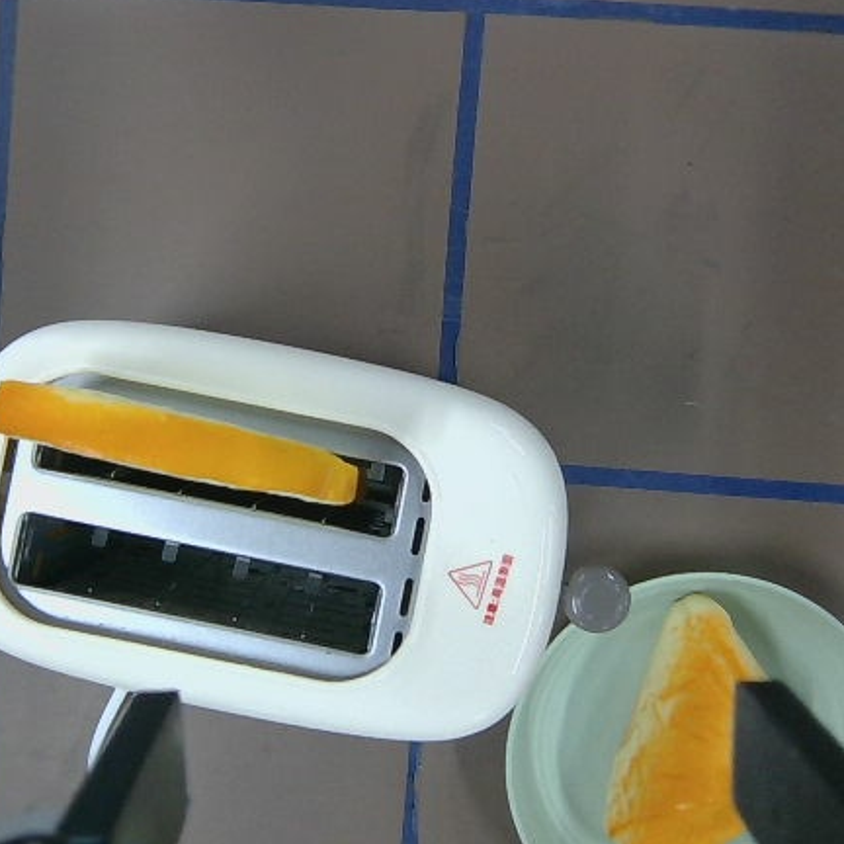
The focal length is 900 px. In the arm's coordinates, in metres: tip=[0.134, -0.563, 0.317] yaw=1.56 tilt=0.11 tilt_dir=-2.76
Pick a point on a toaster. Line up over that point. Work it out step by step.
Toaster: at (391, 612)
Where the gripper would land: (441, 549)
Offset right in the image ≈ -0.018 m
Offset up in the image ≈ -0.022 m
Image right, in the arm's axes = (cos(yaw), sin(yaw)) = (cos(1.56), sin(1.56)) = (0.011, 1.000)
Image up, in the arm's axes = (-sin(yaw), cos(yaw)) = (-1.000, 0.011)
Move = offset right * image right + offset up * image up = -0.018 * (0.011, 1.000) + (-0.022) * (-1.000, 0.011) = (0.022, -0.018) m
Target = tip + move = (0.134, -0.563) + (0.022, -0.018) = (0.156, -0.581) m
Distance to move = sqrt(0.022^2 + (-0.018)^2) = 0.028 m
Already lined up (within 0.02 m)? 0.028 >= 0.02, so no
